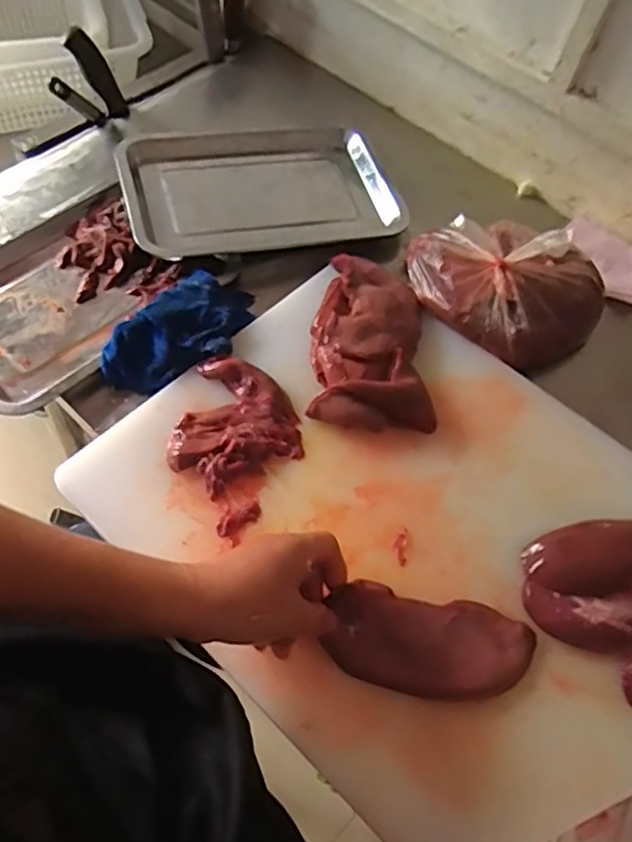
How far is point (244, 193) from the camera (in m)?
0.710
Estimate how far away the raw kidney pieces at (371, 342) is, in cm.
60.7
